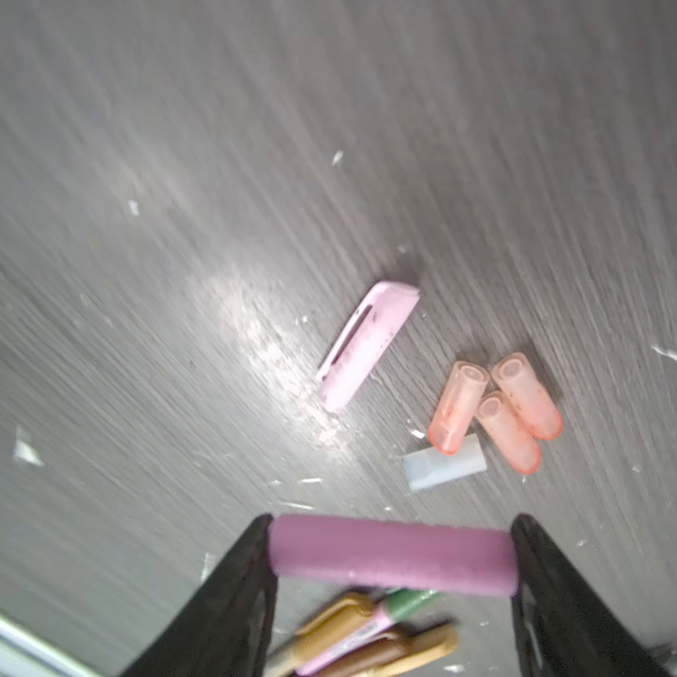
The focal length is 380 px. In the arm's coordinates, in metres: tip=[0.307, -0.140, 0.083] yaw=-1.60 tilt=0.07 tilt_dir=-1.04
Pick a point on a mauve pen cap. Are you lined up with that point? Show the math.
Mauve pen cap: at (391, 559)
Spot straight below the gripper: (387, 542)
Gap right in the image ≈ 0.000 m
Gap up in the image ≈ 0.006 m, after correcting for the viewing angle (in raw pixels, the point is below the landing spot)
Image right, in the arm's axes = (cos(yaw), sin(yaw)) = (cos(-1.60), sin(-1.60)) = (-0.029, -1.000)
Image up, in the arm's axes = (-sin(yaw), cos(yaw)) = (1.000, -0.029)
Move = gap right × image right + gap up × image up = 0.000 × (-0.029, -1.000) + 0.006 × (1.000, -0.029) = (0.006, 0.000) m
New position = tip + move = (0.307, -0.140) + (0.006, 0.000) = (0.313, -0.140) m
Length of the move = √(0.006² + 0.000²) = 0.006 m
Lined up (within 0.02 m)? 0.006 < 0.02, so yes
